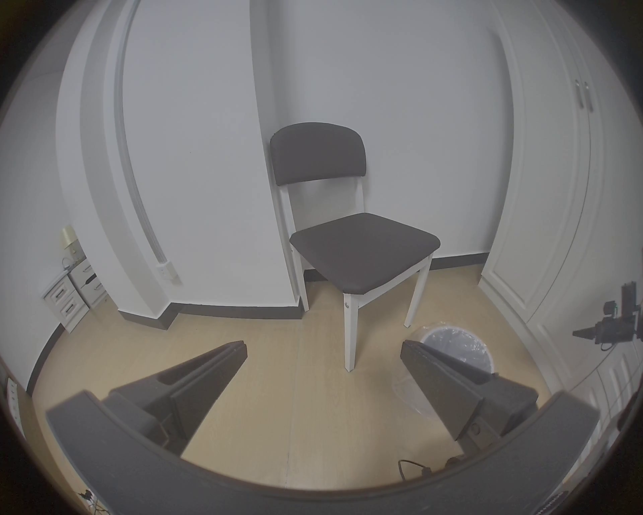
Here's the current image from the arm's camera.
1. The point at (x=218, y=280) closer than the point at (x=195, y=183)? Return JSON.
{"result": false}
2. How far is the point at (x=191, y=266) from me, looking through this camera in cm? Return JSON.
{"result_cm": 68.4}
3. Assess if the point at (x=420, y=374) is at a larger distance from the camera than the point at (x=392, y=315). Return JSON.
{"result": false}
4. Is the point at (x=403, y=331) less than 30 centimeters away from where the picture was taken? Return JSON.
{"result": false}
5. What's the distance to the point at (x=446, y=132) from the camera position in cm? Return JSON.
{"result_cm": 60.8}
